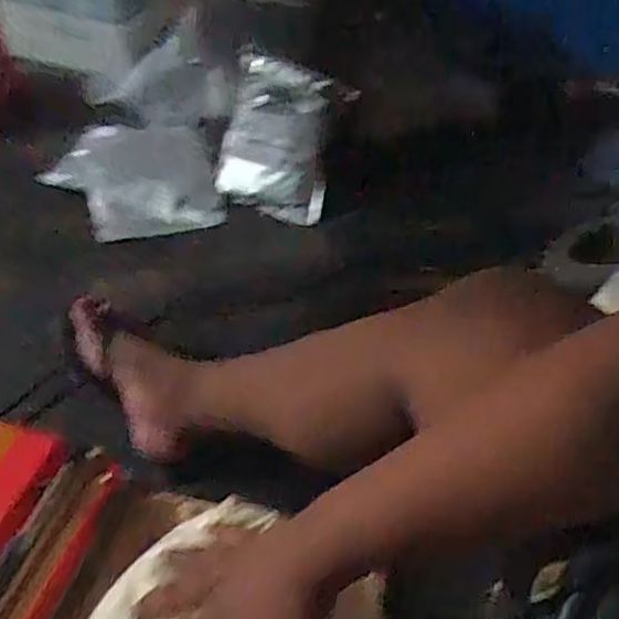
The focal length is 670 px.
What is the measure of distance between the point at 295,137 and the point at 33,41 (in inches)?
31.52

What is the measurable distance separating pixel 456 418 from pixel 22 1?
1.43 metres

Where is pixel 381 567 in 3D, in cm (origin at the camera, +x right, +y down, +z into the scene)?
(4.9, 17.7, 44.9)

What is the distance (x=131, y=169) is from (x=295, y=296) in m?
0.36

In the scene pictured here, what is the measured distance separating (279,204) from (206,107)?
0.28 meters

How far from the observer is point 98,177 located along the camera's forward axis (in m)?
1.17

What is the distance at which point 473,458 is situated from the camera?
43.5 centimetres

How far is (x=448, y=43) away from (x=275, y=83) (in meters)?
0.29

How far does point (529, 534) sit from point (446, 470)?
0.219 feet

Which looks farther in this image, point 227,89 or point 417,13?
point 227,89

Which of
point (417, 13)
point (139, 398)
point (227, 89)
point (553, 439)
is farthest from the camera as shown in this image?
point (227, 89)

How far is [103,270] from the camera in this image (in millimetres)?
1143

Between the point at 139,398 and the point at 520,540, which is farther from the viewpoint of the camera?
the point at 139,398

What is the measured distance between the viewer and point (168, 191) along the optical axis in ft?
3.79

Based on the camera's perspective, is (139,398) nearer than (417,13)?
Yes

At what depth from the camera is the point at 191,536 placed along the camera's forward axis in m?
0.55

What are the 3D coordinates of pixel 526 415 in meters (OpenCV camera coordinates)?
(0.138, 0.067, 0.417)

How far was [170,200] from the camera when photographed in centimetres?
114.7

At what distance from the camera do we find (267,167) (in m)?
1.15

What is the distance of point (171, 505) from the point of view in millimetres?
747

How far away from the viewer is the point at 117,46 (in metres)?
1.43

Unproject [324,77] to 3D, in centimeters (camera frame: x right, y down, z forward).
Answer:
(2.5, -36.8, 107.9)

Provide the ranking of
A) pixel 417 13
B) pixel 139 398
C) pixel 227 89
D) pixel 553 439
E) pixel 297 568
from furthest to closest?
pixel 227 89, pixel 417 13, pixel 139 398, pixel 297 568, pixel 553 439
